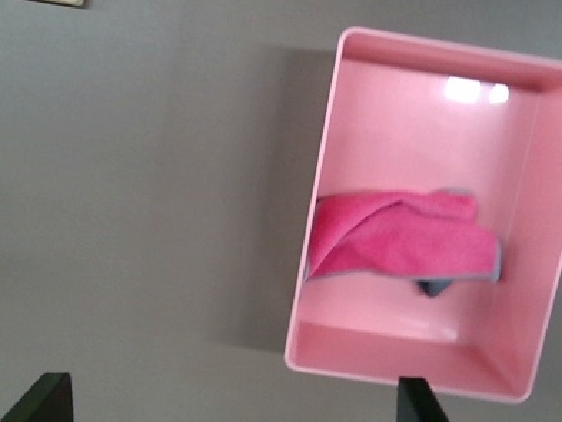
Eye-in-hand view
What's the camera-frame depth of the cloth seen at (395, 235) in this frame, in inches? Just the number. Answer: 22.9
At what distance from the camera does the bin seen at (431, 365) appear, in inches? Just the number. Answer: 22.5
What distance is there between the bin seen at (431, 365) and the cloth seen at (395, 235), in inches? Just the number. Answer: 5.4
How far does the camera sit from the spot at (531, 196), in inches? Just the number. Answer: 22.9
